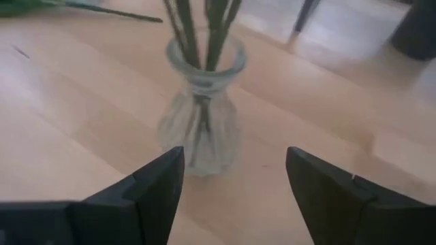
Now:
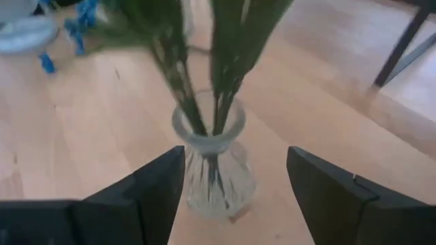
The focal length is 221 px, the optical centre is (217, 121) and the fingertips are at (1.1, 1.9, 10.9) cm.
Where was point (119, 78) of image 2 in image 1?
[28, 57]
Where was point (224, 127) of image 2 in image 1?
[218, 64]
